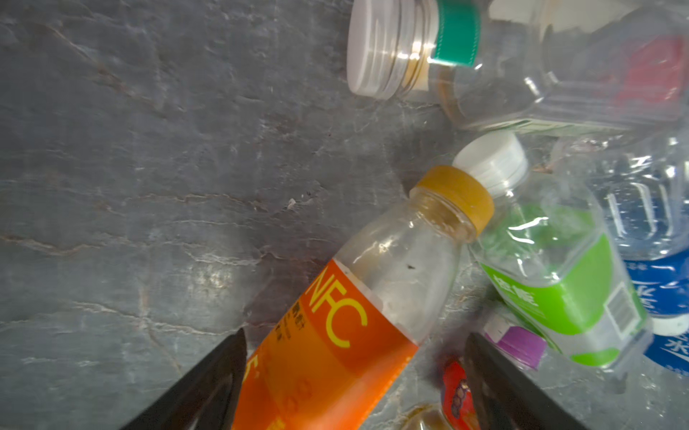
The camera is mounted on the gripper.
Which way would a fan aimed from the yellow cap at x=446, y=180 at the blue-labelled bottle at x=632, y=169 push the air, left or right as seen by the camera? right
Printed on a clear overhead transparency and flipped over, which side of the blue-labelled bottle at x=632, y=169 would the yellow cap at x=446, y=180 show up on, left or right? right
